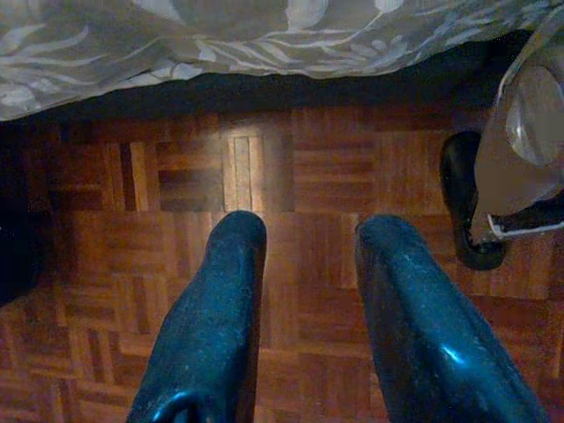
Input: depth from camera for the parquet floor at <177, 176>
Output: 682 mm
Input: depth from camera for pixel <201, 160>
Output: 665 mm
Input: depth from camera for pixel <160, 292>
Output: 740 mm
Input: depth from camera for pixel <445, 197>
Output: 556 mm
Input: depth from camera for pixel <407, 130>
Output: 576 mm
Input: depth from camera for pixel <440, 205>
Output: 584 mm
